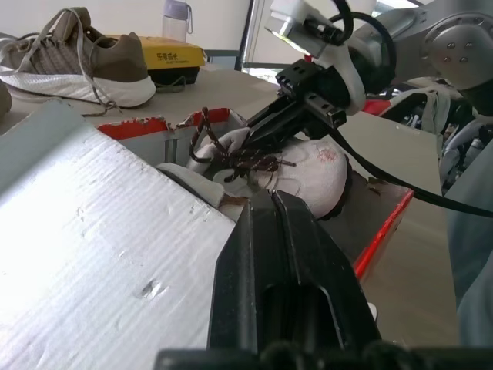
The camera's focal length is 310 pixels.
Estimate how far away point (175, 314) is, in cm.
10.7
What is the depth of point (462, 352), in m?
0.052
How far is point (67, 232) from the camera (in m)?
0.134
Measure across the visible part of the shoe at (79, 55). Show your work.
True size ~ 12.7 cm
Edges: (70, 97), (89, 16)
Size in the image = sqrt((89 - 70)**2 + (97 - 16)**2) = 83 px
